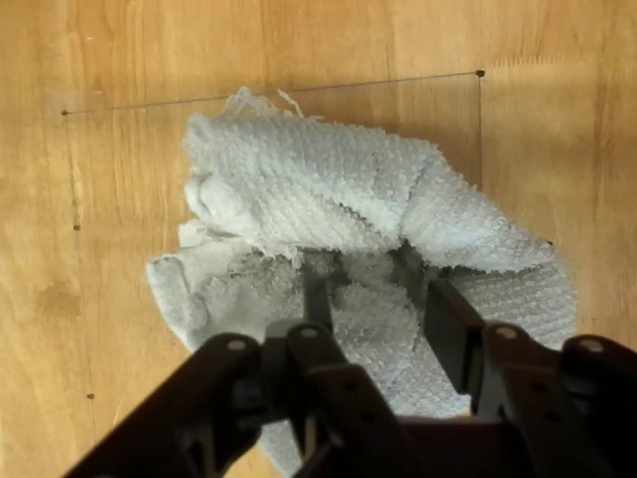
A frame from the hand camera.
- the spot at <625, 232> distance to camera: 354 mm
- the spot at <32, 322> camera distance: 376 mm
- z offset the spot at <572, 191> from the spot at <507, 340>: 228 mm
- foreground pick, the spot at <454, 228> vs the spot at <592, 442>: the spot at <592, 442>
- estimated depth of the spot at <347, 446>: 80 mm
